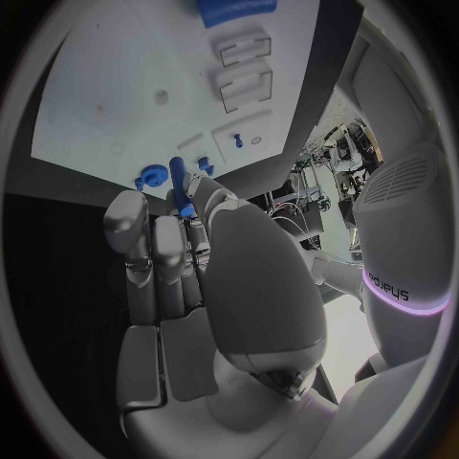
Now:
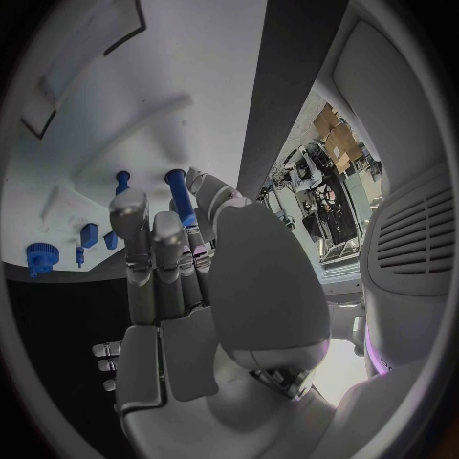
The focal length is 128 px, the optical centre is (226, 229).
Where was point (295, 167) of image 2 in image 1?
[335, 146]
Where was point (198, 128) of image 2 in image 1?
[271, 120]
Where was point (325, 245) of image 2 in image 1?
[357, 233]
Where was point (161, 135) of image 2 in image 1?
[257, 121]
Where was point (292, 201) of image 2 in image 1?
[329, 180]
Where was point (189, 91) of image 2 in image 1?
[271, 107]
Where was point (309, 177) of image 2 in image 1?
[349, 158]
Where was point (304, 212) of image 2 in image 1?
[341, 194]
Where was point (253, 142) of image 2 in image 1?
[294, 127]
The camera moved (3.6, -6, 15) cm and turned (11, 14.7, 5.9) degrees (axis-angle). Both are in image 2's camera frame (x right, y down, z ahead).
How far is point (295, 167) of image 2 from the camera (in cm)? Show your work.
In image 1: (335, 146)
Lens distortion: too large to triangulate
Depth ~ 229.2 cm
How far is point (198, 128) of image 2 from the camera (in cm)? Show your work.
In image 1: (271, 120)
Lens distortion: too large to triangulate
Depth ~ 9.3 cm
